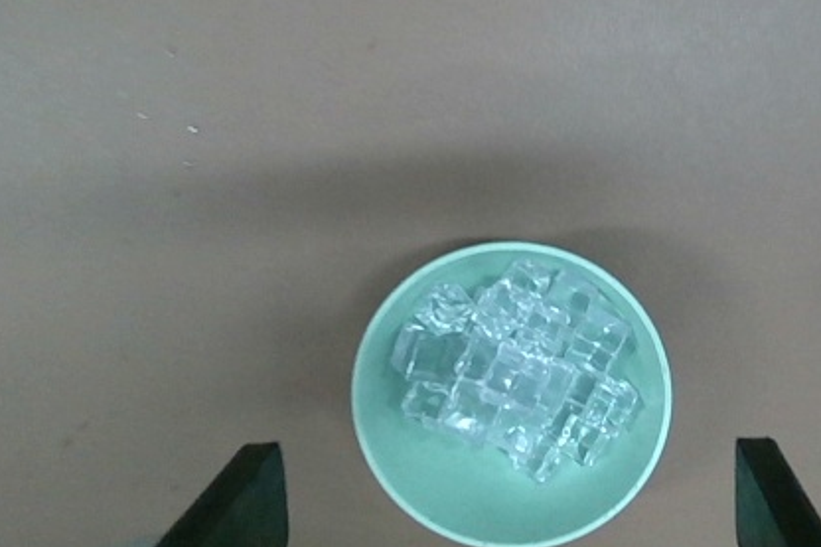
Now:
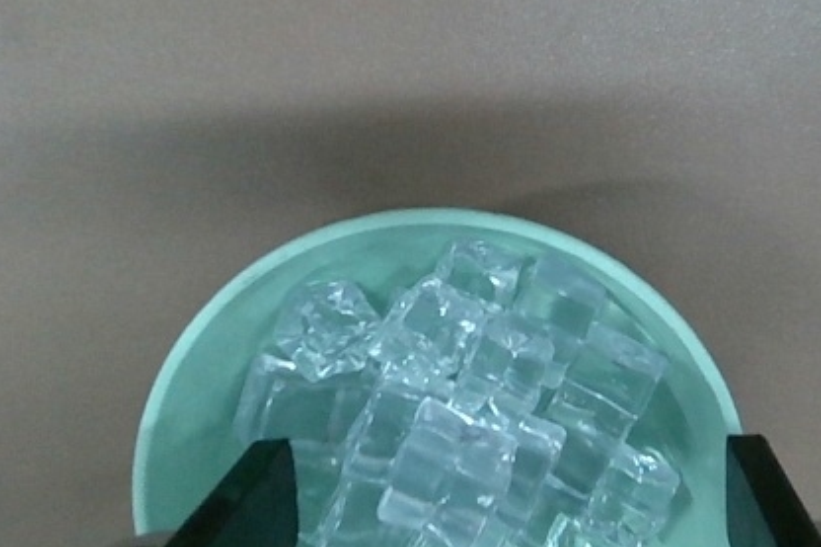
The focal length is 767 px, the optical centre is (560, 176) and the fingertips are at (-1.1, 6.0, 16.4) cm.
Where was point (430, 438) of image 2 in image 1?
[503, 365]
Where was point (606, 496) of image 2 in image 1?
[597, 403]
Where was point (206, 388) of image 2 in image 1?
[381, 338]
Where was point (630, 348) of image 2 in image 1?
[611, 320]
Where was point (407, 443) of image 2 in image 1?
[494, 362]
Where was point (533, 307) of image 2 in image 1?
[558, 296]
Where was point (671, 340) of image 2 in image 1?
[634, 317]
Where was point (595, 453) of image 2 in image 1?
[591, 378]
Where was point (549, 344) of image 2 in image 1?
[567, 316]
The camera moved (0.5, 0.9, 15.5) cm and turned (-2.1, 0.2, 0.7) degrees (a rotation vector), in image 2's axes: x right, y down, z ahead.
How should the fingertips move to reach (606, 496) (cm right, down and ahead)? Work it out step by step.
In image 1: (597, 403)
Lens distortion: small
Corrected for the turn = (597, 403) rotated by (2.1, -0.2, -0.7) degrees = (597, 372)
Parallax in y = 372 − 496 = -124 px
Pixels from centre = 372 − 176 = 196 px
Depth = (focal length × move down − pixels from centre × move ahead) / parallax = (767 × 0.9 − 196 × 15.5) / (-124) = (690.3 − 3038) / (-124) = -2347.7 / (-124) = 18.9 cm
Right of the camera = (x − centre x) × depth / focal length = (606 − 560) × 18.9 / 767 = 1.1 cm
Down from the camera = (y − centre y) × depth / focal length = (496 − 176) × 18.9 / 767 = 7.9 cm
Offset = (right, down, depth) − fingertips = (1.1, 7.9, 18.9) − (-1.1, 6.0, 16.4) = (2.2, 1.9, 2.5) cm
Between the fingers? no
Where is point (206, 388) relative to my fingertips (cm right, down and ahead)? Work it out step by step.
In image 1: (381, 338)
Lens distortion: small
Corrected for the turn = (381, 338) rotated by (2.1, -0.2, -0.7) degrees = (381, 311)
Parallax in x = 381 − 206 = 175 px
Pixels from centre = 381 − 560 = -179 px
Depth = (focal length × move right − pixels from centre × move ahead) / parallax = (767 × 0.5 − (-179) × 15.5) / 175 = (383.5 − (-2774.5)) / 175 = 3158 / 175 = 18.0 cm
Right of the camera = (x − centre x) × depth / focal length = (206 − 560) × 18.0 / 767 = -8.3 cm
Down from the camera = (y − centre y) × depth / focal length = (388 − 176) × 18.0 / 767 = 5.0 cm
Offset = (right, down, depth) − fingertips = (-8.3, 5.0, 18.0) − (-1.1, 6.0, 16.4) = (-7.2, -1.0, 1.6) cm
Between the fingers? no
